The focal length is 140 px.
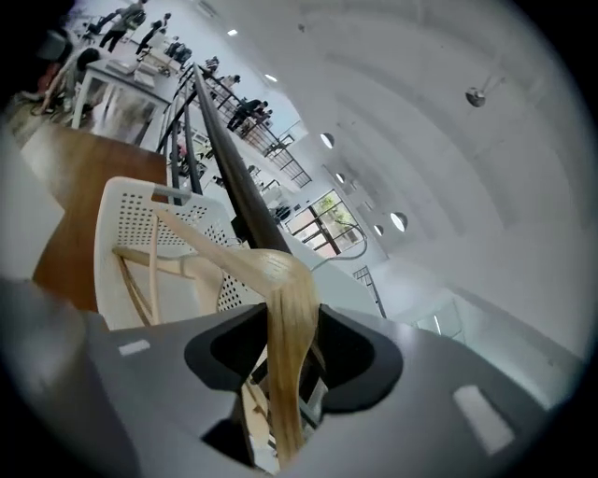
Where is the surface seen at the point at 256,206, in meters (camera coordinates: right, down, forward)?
(-0.099, -0.072, 0.348)

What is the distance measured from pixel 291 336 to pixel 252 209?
0.30 meters

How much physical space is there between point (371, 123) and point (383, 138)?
0.57 meters

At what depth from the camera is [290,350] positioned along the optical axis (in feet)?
0.30

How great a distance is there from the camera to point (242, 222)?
1.140 ft

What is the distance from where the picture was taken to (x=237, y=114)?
11.215ft

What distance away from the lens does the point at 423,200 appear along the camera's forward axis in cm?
306.7

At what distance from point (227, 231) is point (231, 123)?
523.5 cm

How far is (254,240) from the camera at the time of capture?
12.92 inches

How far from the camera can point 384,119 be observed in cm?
263.4

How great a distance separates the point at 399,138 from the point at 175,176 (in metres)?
4.37

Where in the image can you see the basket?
(121, 232)

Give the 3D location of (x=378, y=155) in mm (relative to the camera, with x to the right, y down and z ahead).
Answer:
(2727, -2616, 3864)

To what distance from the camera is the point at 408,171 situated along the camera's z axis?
3053mm

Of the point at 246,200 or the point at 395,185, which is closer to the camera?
the point at 246,200

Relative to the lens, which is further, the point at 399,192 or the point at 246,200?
the point at 399,192

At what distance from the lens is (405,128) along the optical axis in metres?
2.25
